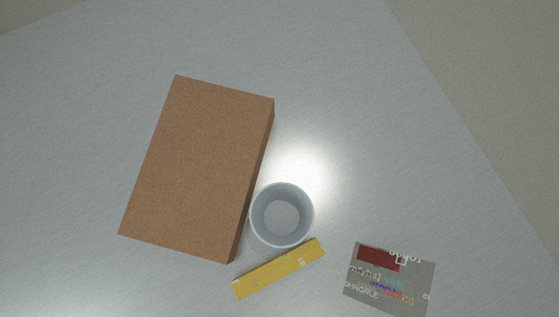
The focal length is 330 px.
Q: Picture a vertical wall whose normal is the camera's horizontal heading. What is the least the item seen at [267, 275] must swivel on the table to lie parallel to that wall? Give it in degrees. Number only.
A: 27
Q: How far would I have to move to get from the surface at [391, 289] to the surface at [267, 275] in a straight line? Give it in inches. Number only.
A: 7
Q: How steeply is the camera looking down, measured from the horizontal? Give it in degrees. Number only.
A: 77
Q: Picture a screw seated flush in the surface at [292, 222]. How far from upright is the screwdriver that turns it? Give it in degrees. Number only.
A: 0
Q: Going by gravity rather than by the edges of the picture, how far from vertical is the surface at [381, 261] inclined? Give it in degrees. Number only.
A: 44
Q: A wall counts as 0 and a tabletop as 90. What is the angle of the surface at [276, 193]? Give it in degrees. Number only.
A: 10
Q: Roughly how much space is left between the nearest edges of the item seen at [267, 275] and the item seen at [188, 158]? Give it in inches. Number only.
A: 1
